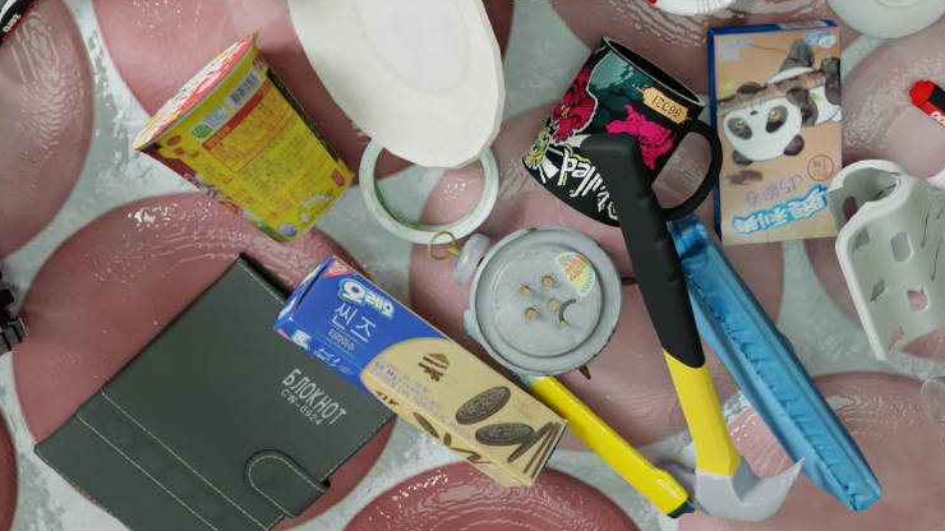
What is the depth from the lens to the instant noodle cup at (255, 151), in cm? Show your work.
Edges: (186, 83), (321, 218)
Real span across the line of sight ≈ 12.4 cm
Span in pixels = √((321 − 186)² + (218 − 83)²) = 191 px
Focal length ≈ 1170 px
Distance from the camera = focal length × real span / span in pixels = 1170 × 12.4 / 191 = 76.0 cm
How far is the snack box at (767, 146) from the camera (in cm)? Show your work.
Edges: (772, 24), (778, 242)
Real span across the line of sight ≈ 15.1 cm
Span in pixels = √((778 − 772)² + (242 − 24)²) = 218 px
Distance from the camera = focal length × real span / span in pixels = 1170 × 15.1 / 218 = 81.0 cm
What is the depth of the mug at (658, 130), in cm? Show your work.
Edges: (563, 93), (711, 192)
Real span across the line of sight ≈ 11.8 cm
Span in pixels = √((711 − 563)² + (192 − 93)²) = 178 px
Distance from the camera = focal length × real span / span in pixels = 1170 × 11.8 / 178 = 77.6 cm
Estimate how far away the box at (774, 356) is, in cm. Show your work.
Edges: (668, 224), (868, 507)
Real span across the line of sight ≈ 24.4 cm
Span in pixels = √((868 − 668)² + (507 − 224)²) = 347 px
Distance from the camera = focal length × real span / span in pixels = 1170 × 24.4 / 347 = 82.3 cm
